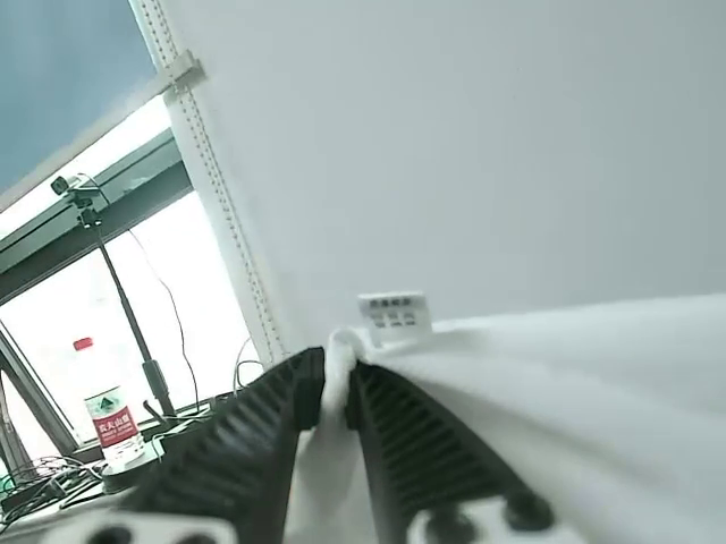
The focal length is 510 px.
**Give an estimate of the overall length of the bottle.
(A) 0.233 meters (B) 0.138 meters (C) 0.395 meters (D) 0.081 meters**
(A) 0.233 meters

**please estimate depth for the bottle
(A) 1.693 meters (B) 0.463 meters (C) 0.242 meters (D) 0.885 meters**
(D) 0.885 meters

